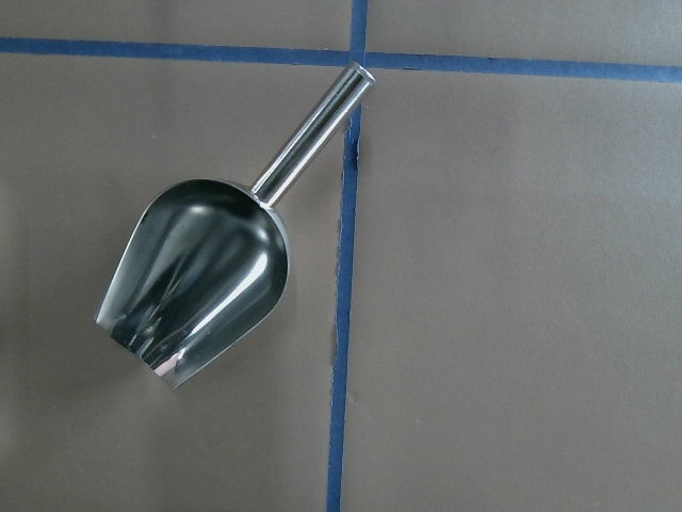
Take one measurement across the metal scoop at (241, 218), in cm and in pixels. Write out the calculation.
True size ≈ 23.2 cm
Endpoints: (134, 352), (363, 67)
Size in pixels = sqrt((363 - 134)^2 + (352 - 67)^2) = 366 px
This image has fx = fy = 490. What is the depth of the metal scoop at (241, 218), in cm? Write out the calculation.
Distance from the camera = focal length * true size / size in pixels = 490 * 23.2 / 366 = 31.1 cm
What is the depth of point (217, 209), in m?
0.300
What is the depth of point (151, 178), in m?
0.335
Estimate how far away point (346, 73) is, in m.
0.272
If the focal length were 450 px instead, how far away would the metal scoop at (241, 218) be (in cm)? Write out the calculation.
Distance from the camera = focal length * true size / size in pixels = 450 * 23.2 / 366 = 28.5 cm
